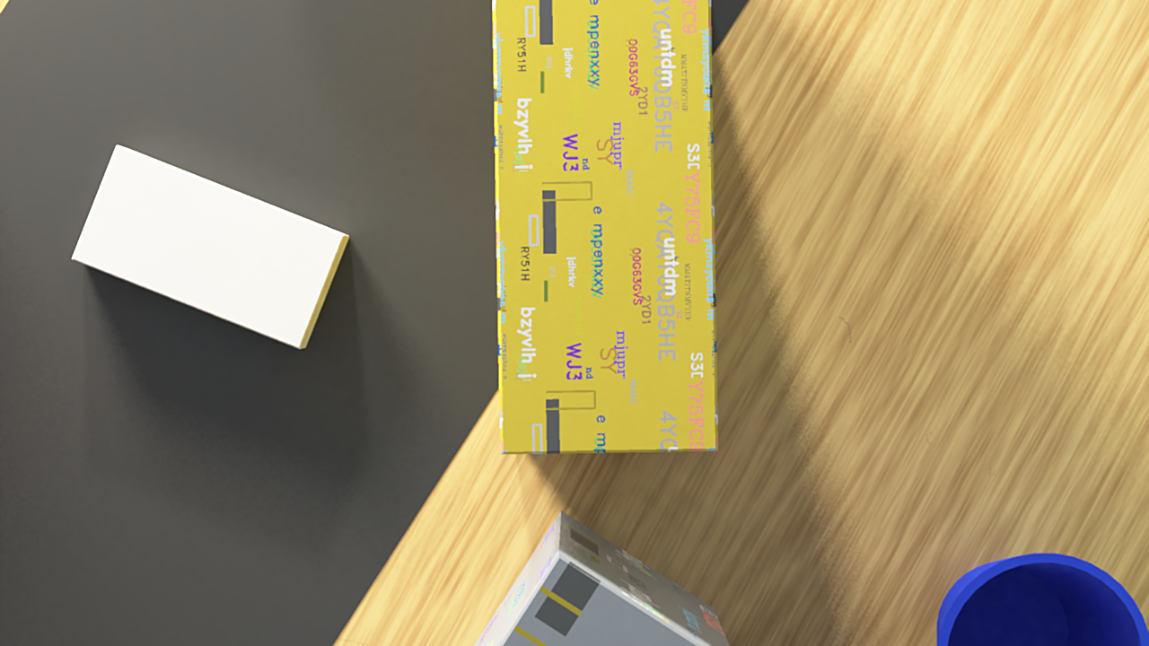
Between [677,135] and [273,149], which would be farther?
[273,149]

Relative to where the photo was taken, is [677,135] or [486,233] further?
[486,233]

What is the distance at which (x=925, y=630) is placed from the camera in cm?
131.5

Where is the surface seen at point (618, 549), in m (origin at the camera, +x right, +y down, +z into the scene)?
(0.014, 0.075, 1.298)

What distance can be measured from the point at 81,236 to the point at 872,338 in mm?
267

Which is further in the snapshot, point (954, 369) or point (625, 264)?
point (954, 369)

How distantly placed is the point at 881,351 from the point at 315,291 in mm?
192

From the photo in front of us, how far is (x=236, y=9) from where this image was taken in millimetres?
1313

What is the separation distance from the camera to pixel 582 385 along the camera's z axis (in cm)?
110.9

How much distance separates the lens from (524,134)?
3.635 ft

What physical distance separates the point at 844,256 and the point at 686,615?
0.18 meters

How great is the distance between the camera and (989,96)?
131.3cm

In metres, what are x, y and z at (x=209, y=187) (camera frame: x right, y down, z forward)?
(-0.120, -0.045, 1.283)

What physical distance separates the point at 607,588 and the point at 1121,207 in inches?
11.83

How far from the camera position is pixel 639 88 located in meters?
1.11

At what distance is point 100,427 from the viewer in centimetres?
131.4

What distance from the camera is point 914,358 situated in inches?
51.73

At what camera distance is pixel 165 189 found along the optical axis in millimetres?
1283

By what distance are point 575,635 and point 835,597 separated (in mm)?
235

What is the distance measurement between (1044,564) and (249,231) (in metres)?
0.28

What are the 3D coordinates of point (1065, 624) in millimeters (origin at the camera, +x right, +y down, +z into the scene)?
(165, 101, 1311)
